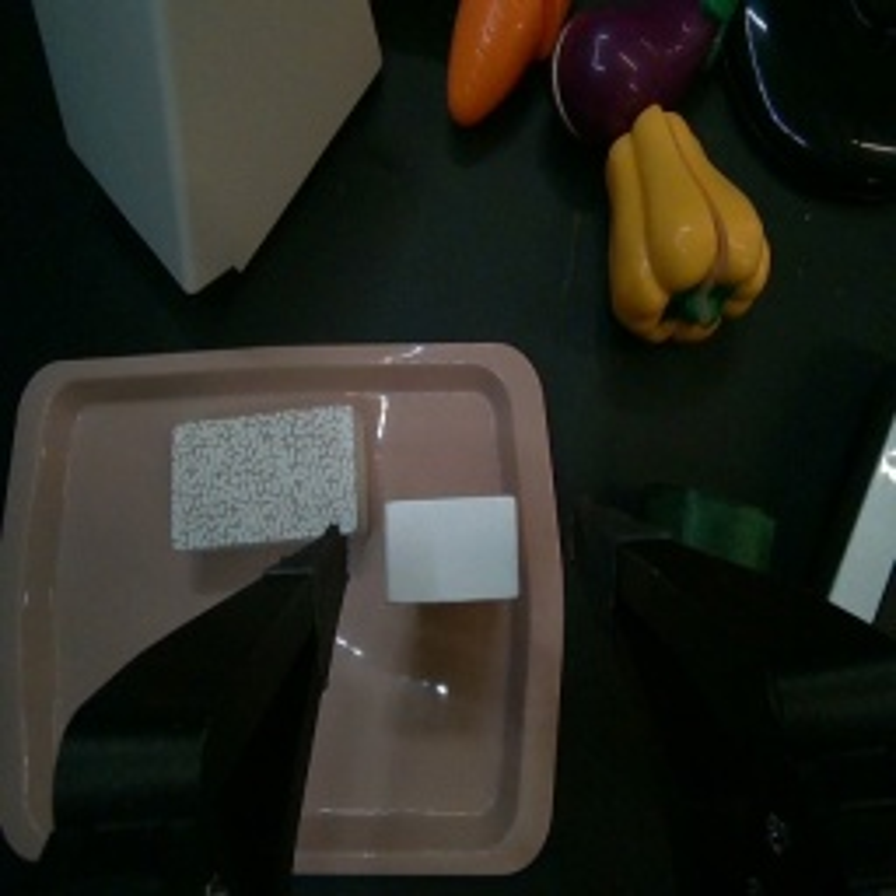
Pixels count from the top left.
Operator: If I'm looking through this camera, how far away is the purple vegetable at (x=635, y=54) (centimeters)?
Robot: 18 cm
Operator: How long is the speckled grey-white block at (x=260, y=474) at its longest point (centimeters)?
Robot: 6 cm
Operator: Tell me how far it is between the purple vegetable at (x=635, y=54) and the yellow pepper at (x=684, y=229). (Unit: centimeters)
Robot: 5 cm
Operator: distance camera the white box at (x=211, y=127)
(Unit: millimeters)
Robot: 168 mm
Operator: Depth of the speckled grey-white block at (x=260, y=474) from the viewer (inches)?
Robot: 7 in
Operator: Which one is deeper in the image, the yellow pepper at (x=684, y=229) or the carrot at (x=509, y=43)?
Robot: the carrot
